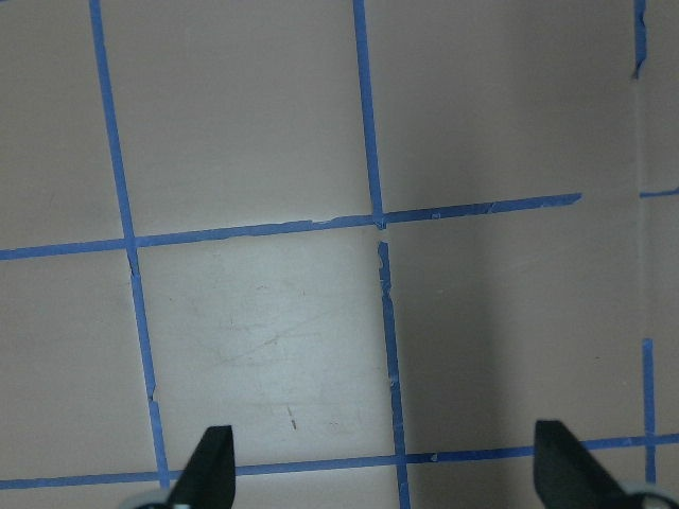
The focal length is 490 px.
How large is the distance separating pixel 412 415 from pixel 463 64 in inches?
13.22

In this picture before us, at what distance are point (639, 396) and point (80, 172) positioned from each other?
58.0 cm

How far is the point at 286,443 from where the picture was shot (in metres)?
0.496

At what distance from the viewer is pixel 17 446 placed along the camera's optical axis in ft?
1.669

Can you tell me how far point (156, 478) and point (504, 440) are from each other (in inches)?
13.98

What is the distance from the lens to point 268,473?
50.2cm

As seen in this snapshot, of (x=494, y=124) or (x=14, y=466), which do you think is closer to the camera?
(x=494, y=124)

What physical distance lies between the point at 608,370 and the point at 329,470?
0.952 feet

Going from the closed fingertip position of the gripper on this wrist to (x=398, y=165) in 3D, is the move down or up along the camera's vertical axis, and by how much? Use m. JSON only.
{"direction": "up", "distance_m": 0.142}

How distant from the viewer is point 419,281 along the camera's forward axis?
18.51 inches

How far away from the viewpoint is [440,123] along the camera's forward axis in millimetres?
452

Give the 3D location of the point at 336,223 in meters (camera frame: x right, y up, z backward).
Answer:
(-0.005, 0.032, -0.467)

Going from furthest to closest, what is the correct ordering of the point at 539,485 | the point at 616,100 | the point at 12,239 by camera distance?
1. the point at 12,239
2. the point at 616,100
3. the point at 539,485

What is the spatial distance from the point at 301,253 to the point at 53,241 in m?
0.244

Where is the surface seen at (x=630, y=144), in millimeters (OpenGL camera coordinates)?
(262, 102, -446)

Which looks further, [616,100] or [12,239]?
[12,239]

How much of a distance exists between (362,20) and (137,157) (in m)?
0.245

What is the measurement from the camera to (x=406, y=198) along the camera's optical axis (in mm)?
461

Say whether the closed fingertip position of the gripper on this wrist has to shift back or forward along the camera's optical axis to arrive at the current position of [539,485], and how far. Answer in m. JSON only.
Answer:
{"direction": "back", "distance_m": 0.019}

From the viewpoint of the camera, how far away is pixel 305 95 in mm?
454

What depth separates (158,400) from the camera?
496mm

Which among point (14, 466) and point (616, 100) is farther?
point (14, 466)

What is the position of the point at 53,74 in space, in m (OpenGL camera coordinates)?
(-0.271, 0.171, -0.460)

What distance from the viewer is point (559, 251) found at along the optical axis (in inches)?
18.14

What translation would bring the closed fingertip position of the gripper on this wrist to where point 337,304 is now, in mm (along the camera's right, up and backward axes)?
(-17, 11, -316)

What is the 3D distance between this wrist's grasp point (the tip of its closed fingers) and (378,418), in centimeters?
34.5

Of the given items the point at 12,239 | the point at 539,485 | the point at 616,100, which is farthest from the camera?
the point at 12,239
